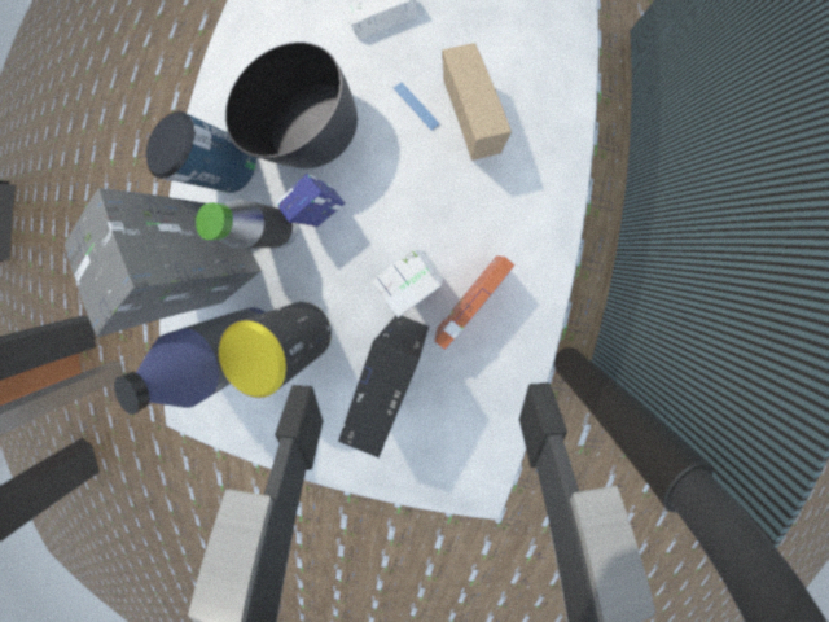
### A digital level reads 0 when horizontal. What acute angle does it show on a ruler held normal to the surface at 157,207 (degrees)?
0

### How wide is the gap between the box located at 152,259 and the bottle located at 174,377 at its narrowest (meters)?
0.022

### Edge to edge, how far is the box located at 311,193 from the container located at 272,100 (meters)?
0.019

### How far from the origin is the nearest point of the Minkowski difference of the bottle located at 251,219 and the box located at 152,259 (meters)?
0.025

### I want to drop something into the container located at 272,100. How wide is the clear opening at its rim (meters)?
0.116

